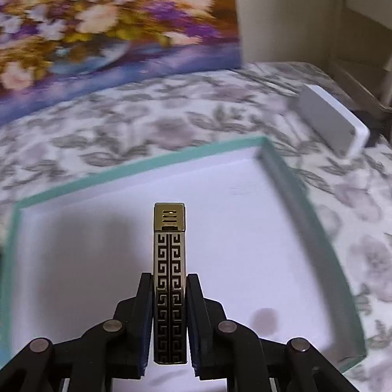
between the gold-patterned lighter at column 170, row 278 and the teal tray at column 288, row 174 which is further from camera the teal tray
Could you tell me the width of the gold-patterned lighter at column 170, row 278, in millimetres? 15 mm
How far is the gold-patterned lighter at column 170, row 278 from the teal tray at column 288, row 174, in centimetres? 16.3 cm
